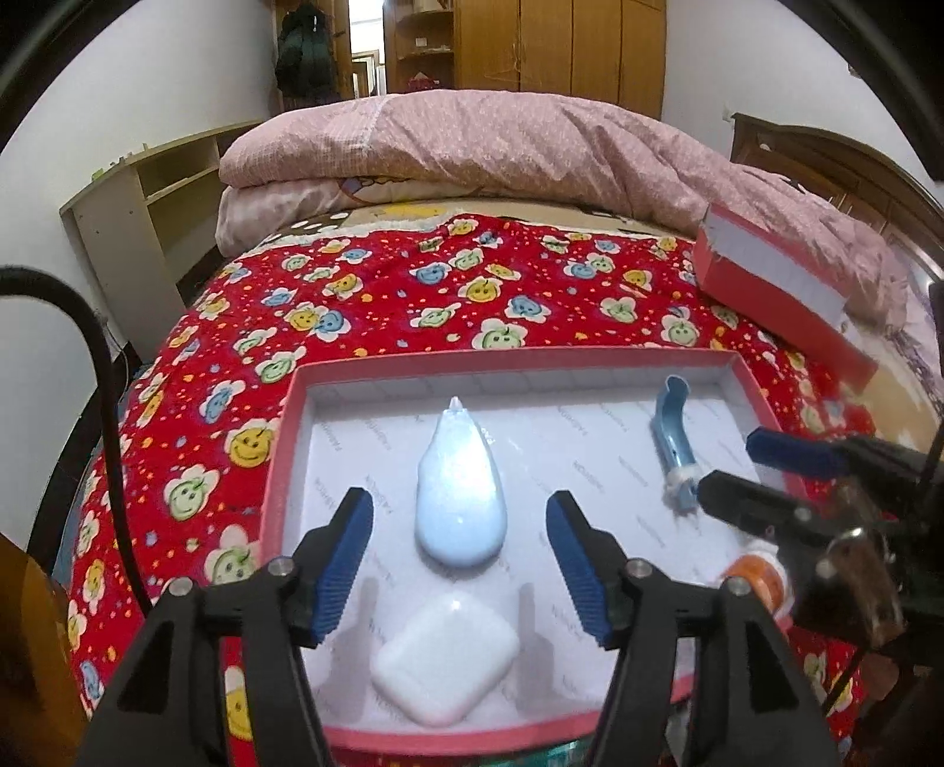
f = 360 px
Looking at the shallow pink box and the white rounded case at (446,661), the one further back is the shallow pink box.
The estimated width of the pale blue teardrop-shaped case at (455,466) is 3.8 cm.
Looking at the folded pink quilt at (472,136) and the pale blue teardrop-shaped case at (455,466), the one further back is the folded pink quilt.
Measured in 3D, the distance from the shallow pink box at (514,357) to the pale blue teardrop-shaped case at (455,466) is 6.6 cm.
